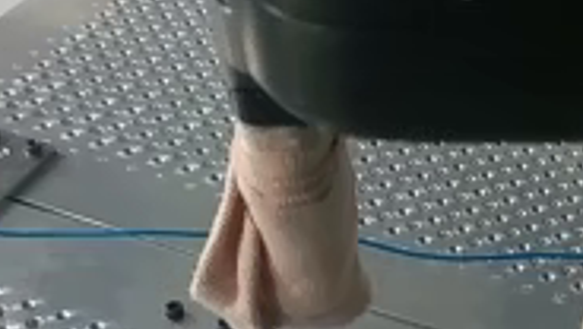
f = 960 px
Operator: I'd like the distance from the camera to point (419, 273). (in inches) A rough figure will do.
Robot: Around 22 in.
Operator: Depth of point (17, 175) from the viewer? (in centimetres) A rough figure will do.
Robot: That's 61 cm.
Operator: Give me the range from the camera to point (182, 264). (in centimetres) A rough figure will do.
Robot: I'd say 56 cm.
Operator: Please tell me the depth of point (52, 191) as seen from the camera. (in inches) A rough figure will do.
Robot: 24 in from the camera.
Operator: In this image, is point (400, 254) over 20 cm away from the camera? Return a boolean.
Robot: True
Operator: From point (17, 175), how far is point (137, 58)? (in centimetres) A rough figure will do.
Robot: Straight line: 15 cm.
